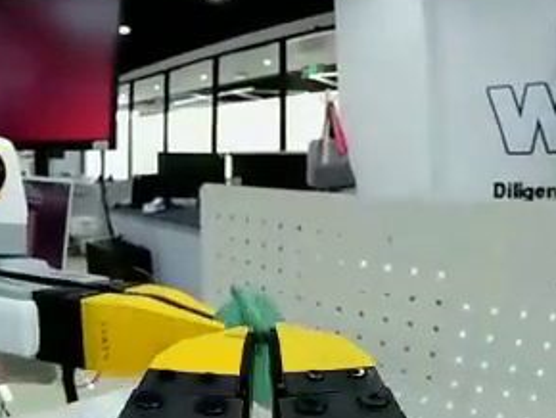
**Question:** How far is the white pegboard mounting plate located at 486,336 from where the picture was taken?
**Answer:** Around 29.9 cm

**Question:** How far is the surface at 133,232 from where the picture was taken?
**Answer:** Around 268.5 cm

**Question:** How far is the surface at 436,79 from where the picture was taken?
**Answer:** Around 247.8 cm

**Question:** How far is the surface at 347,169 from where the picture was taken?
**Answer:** Around 278.7 cm

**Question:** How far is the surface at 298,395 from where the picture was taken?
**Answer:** Around 7.6 cm

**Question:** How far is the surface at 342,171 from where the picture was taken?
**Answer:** Around 278.4 cm

